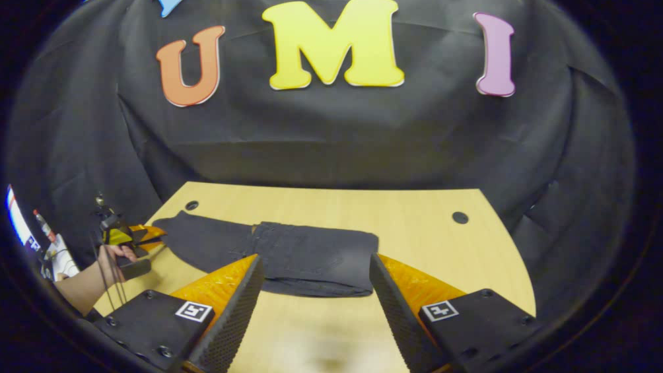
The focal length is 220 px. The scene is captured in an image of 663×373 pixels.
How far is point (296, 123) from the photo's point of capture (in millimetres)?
572

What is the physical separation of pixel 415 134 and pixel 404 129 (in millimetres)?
37

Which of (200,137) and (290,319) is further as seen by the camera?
(200,137)

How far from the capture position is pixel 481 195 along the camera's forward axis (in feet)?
2.004

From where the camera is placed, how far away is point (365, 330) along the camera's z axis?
0.312 m

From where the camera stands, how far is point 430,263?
0.435 metres

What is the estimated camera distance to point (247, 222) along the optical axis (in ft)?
1.900

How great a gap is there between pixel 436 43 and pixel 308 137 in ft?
1.600

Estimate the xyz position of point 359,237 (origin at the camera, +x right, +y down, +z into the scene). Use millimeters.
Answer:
(70, 142, 503)

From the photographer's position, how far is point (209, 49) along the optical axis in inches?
16.68

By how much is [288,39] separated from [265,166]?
0.461m

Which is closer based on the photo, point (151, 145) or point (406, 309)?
point (406, 309)

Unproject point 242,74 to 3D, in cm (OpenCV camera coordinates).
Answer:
(-24.8, -35.9, 48.0)

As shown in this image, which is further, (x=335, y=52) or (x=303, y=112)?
(x=303, y=112)

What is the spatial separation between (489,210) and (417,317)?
0.671 m

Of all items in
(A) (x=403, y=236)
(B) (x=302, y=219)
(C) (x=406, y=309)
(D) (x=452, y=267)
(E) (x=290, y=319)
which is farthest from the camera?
(B) (x=302, y=219)

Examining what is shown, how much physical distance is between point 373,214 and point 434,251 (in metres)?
0.215

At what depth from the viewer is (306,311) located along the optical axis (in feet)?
1.164

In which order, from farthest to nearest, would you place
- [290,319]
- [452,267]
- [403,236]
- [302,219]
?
[302,219] → [403,236] → [452,267] → [290,319]

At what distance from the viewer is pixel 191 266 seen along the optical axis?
417mm

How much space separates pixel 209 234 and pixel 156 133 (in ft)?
1.775

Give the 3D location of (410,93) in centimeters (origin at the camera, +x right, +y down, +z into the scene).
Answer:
(21.4, -27.4, 48.2)

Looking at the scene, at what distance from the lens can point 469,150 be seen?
0.572 metres
